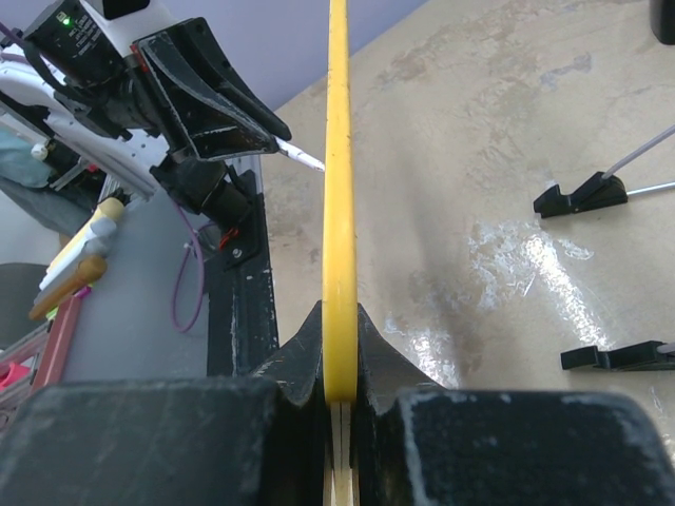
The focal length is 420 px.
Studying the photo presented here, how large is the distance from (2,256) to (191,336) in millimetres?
1642

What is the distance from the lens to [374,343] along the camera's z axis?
10.6cm

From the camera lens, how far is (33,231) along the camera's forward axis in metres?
1.848

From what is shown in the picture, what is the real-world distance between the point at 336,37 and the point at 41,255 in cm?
218.5

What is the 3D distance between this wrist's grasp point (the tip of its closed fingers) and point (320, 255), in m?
0.390

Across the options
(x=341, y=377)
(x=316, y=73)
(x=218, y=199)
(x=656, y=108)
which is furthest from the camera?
(x=316, y=73)

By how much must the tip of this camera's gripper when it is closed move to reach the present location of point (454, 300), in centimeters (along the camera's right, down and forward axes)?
(10.7, 2.3, 25.5)

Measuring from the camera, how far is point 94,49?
13.55 inches

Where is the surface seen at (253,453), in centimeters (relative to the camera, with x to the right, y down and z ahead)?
(-0.7, 1.6, 3.3)

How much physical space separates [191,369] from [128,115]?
32.8 cm

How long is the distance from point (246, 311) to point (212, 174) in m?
0.195

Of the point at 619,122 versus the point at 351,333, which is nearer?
the point at 351,333

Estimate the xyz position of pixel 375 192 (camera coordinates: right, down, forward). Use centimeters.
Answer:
(3.9, -8.7, 54.0)

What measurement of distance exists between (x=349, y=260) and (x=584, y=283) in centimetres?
33.6

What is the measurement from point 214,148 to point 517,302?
29.8cm

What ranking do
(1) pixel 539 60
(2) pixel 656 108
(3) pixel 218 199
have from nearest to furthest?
(2) pixel 656 108 < (1) pixel 539 60 < (3) pixel 218 199

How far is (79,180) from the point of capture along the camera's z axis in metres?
1.652

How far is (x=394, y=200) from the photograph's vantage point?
514 millimetres

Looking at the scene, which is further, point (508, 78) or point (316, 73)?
point (316, 73)

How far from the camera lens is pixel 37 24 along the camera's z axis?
32.4 cm

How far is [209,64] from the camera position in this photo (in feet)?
1.063

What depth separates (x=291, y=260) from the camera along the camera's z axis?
1.842 feet

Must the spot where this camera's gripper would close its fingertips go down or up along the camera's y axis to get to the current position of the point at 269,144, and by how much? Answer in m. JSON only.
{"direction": "up", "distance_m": 0.107}

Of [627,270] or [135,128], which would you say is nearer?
[627,270]

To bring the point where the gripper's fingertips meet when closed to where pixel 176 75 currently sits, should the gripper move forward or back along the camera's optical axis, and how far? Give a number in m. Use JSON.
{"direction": "forward", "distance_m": 0.158}

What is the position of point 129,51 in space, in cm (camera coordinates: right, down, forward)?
(-16.3, -15.7, 30.9)

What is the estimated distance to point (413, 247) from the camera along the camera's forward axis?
0.463 metres
